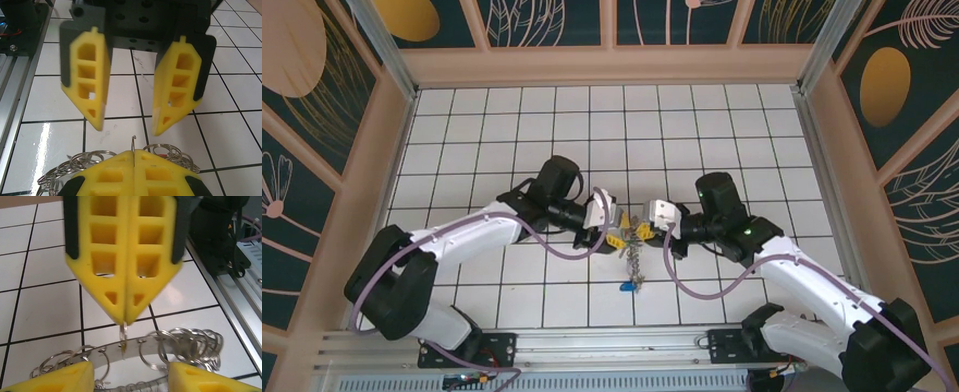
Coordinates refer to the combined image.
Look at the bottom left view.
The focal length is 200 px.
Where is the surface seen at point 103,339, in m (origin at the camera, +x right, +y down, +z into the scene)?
(-0.036, 0.061, 0.259)

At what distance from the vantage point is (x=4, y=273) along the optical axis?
0.347 metres

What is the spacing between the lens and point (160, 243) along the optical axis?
8.7 centimetres

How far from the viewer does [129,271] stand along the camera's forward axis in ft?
0.282

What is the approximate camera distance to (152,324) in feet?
0.891

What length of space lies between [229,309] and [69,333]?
0.750 feet

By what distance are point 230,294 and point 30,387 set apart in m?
0.300

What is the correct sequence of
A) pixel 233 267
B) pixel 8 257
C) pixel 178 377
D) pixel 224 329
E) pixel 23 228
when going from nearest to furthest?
pixel 178 377 < pixel 224 329 < pixel 233 267 < pixel 8 257 < pixel 23 228

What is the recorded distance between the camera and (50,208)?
486mm

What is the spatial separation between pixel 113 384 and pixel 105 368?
0.86 inches

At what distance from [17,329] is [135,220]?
0.265m

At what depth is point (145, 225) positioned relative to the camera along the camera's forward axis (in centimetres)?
8.1

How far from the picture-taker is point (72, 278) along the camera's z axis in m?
0.332

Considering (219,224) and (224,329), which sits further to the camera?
(219,224)

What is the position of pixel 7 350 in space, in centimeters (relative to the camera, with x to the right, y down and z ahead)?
(-16.3, 7.4, 25.4)

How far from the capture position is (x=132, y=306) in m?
0.089

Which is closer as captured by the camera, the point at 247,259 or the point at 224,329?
the point at 224,329
